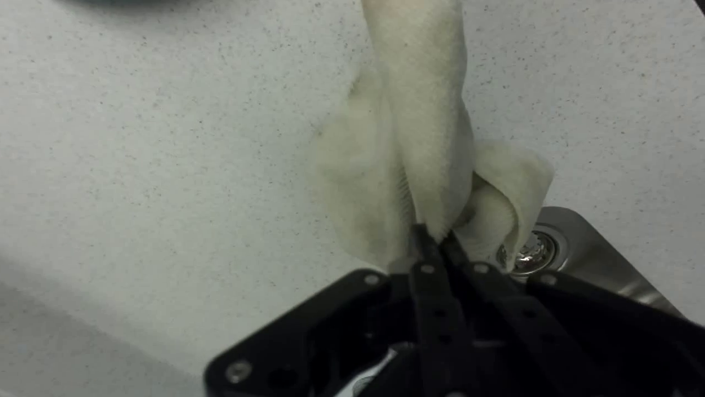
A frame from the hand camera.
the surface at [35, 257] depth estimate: 433 mm.
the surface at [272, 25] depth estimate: 300 mm.
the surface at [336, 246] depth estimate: 406 mm.
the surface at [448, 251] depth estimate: 143 mm.
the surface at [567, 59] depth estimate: 304 mm.
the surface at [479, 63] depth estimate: 308 mm.
